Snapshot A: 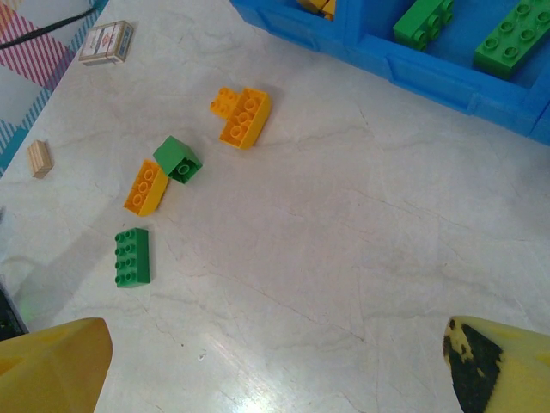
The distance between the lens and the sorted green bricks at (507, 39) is 26 cm.
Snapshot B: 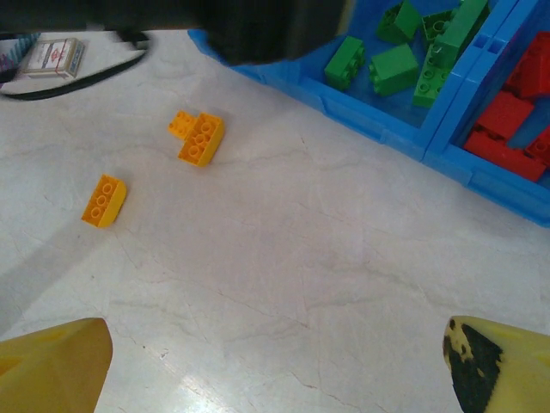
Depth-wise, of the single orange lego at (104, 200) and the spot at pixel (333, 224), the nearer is the spot at pixel (333, 224).
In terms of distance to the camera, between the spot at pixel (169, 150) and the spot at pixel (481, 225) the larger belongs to the spot at pixel (169, 150).
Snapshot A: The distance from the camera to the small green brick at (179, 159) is 37 cm.
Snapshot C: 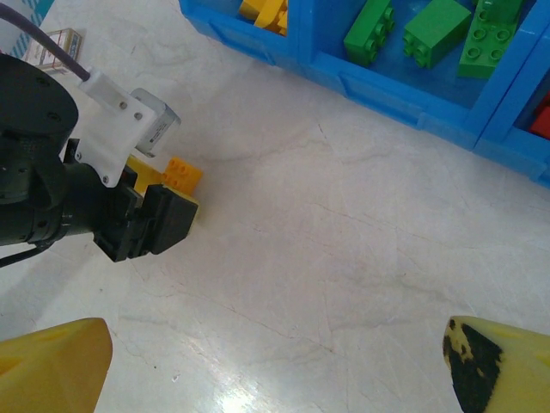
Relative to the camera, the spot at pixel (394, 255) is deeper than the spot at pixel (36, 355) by 21 cm.
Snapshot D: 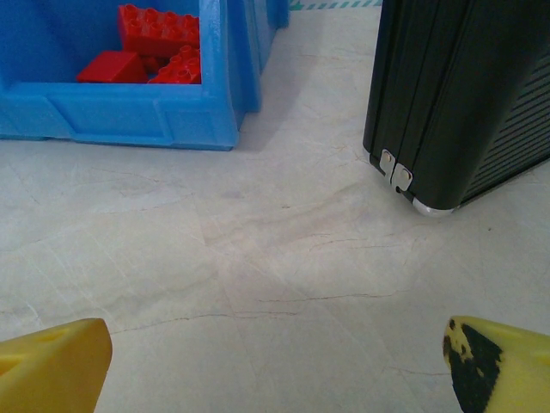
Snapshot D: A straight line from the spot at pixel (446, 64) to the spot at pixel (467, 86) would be 1 cm long.
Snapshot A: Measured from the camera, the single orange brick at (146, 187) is 40 cm away.
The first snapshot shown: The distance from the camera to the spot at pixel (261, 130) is 37 cm.
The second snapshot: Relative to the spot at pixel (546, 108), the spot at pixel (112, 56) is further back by 19 cm.
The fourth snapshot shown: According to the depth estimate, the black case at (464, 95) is 12 cm from the camera.
